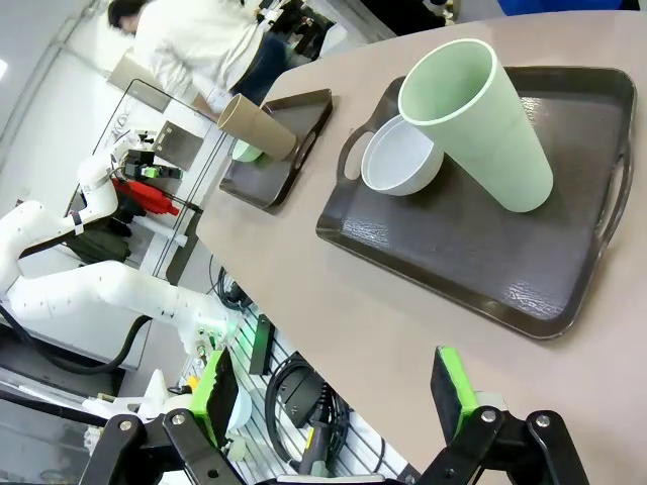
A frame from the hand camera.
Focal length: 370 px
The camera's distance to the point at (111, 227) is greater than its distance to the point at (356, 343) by 335.0 cm.
